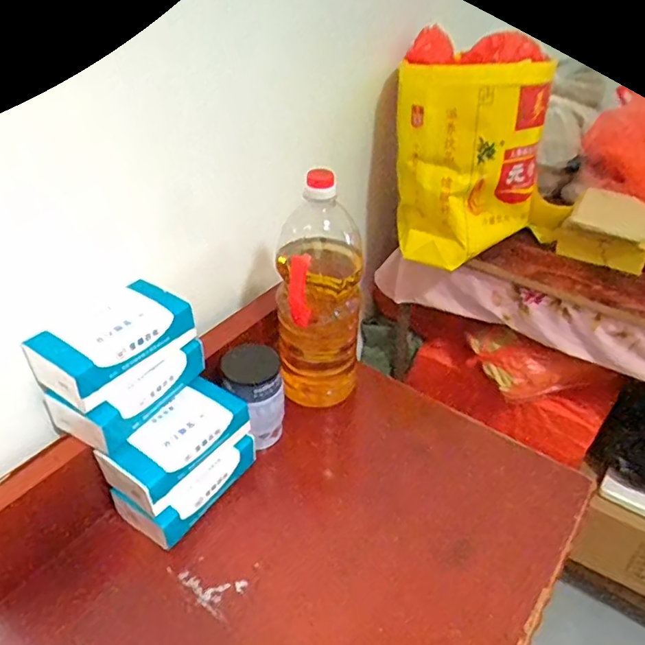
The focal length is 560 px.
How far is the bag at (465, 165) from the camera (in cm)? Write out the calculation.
Edge pixels: (451, 64), (451, 271)
True size ≈ 34.4 cm
Size in pixels = 271 − 64 = 207 px
Depth = focal length × true size ÷ size in pixels = 560 × 34.4 ÷ 207 = 93.1 cm
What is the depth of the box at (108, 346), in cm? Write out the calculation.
Edge pixels: (39, 385), (189, 303)
True size ≈ 18.7 cm
Size in pixels = √((189 − 39)² + (385 − 303)²) = 171 px
Depth = focal length × true size ÷ size in pixels = 560 × 18.7 ÷ 171 = 61.2 cm
